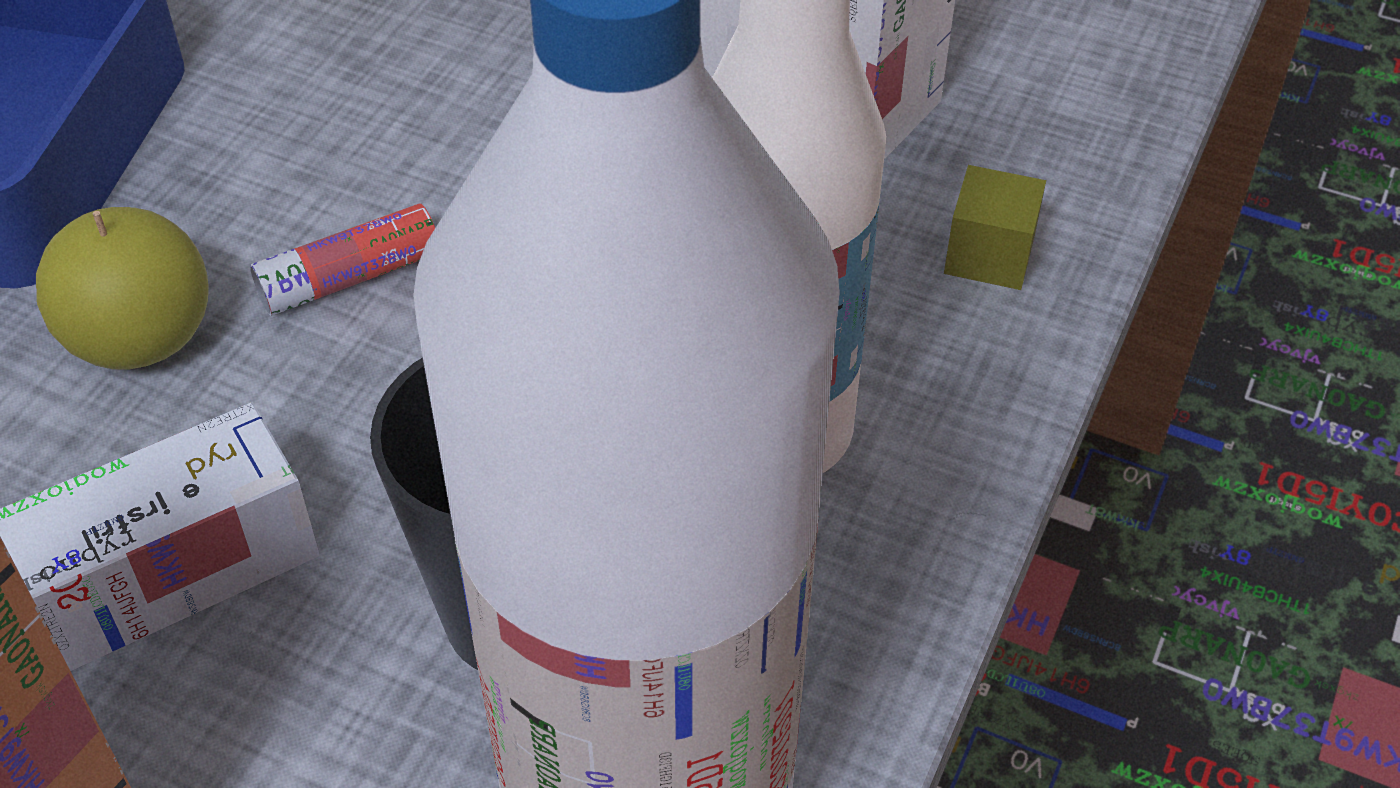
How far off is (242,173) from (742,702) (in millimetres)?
395

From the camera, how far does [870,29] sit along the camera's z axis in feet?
2.180

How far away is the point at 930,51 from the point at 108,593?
1.256 feet

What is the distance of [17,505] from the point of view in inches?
21.95

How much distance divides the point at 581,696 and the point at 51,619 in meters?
0.223

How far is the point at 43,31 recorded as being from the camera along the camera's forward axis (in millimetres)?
776

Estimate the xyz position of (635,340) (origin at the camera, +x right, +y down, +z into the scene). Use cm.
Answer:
(-1.2, -1.0, 32.6)

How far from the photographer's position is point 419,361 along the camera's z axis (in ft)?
1.721

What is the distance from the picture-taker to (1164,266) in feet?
4.572

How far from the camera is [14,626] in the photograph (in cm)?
40.9

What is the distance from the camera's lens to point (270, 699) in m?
0.563

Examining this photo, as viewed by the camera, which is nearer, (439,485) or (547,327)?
(547,327)

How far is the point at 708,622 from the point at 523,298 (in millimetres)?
98

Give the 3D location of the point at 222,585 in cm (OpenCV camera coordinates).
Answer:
(-15.9, 6.4, 58.1)

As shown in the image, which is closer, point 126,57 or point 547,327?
point 547,327

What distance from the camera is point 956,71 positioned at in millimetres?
766

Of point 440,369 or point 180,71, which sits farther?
point 180,71
